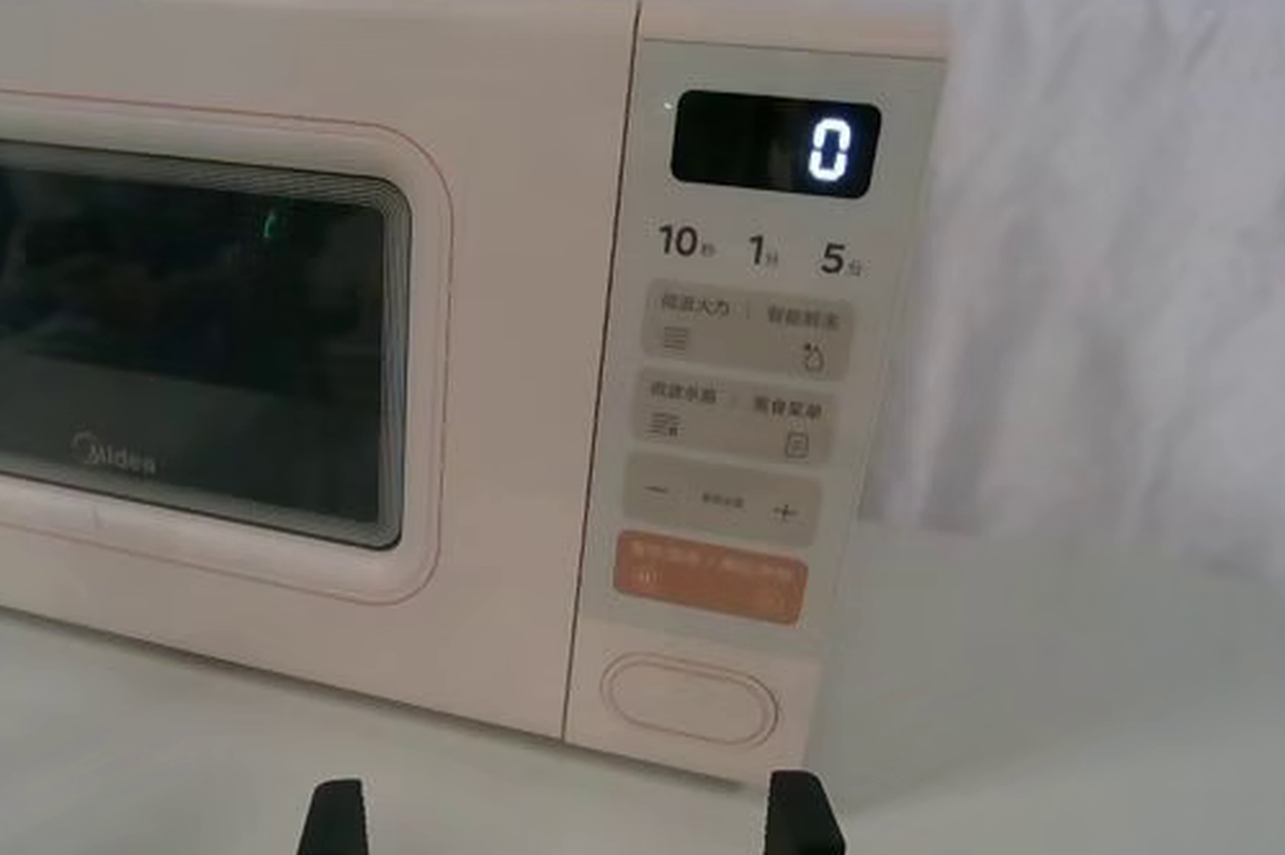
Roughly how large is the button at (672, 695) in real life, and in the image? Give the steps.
Real span ≈ 5.7 cm
Endpoints: (603, 680), (776, 718)
Apparent span = √((776 - 603)² + (718 - 680)²) = 177 px
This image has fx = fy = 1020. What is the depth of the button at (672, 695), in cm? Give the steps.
Distance = focal length · real span / apparent span = 1020 · 5.7 / 177 = 32.8 cm
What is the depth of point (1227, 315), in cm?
57.4
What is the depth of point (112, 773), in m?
0.342
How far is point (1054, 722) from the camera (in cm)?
41.4
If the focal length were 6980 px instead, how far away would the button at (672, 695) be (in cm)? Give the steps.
Distance = focal length · real span / apparent span = 6980 · 5.7 / 177 = 224.8 cm
